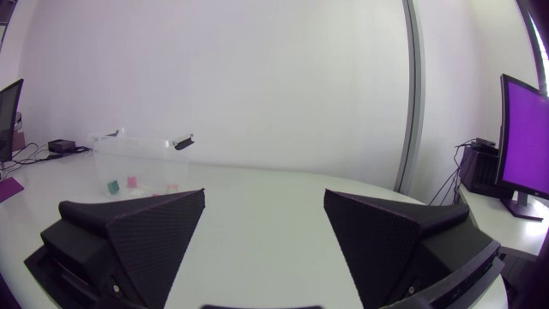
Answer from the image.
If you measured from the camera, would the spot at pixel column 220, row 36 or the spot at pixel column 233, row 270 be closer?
the spot at pixel column 233, row 270
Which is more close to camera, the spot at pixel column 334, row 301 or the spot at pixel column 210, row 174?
the spot at pixel column 334, row 301
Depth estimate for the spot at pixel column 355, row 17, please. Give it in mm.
693 mm
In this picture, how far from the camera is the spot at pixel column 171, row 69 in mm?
729 mm
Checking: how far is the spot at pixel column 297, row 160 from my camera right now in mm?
822 mm
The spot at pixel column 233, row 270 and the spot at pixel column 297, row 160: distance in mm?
602 mm
